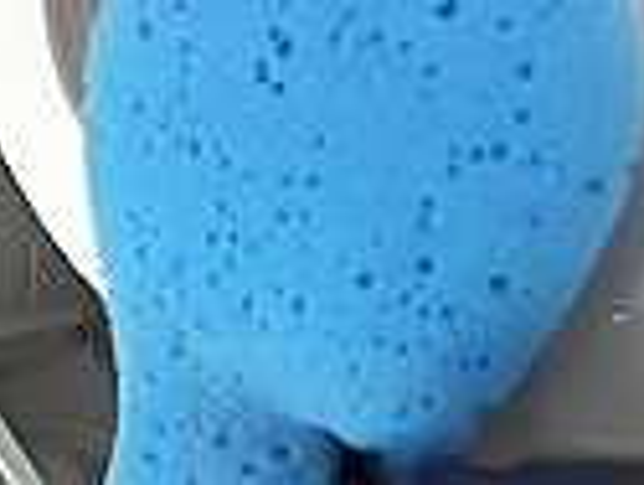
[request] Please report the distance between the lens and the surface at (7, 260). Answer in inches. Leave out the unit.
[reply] 29.9
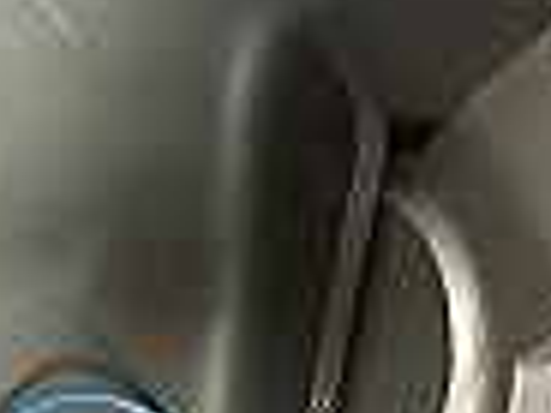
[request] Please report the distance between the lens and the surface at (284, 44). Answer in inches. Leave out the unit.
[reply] 7.8
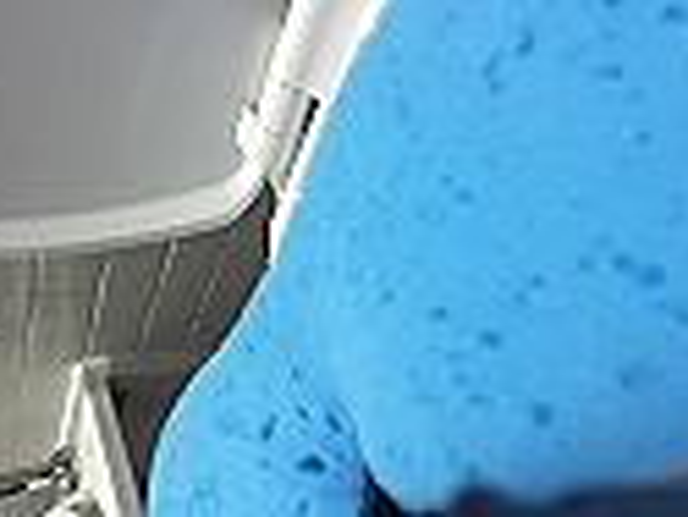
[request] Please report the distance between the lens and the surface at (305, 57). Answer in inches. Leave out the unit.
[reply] 7.8
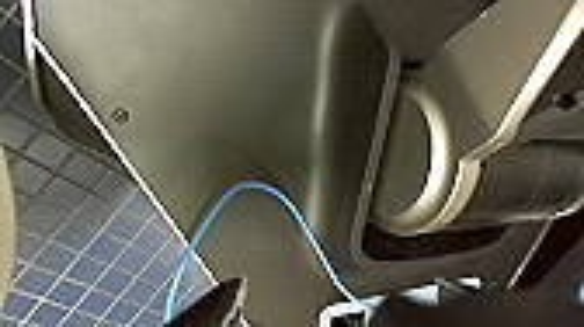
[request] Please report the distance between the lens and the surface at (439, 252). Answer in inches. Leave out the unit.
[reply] 12.0
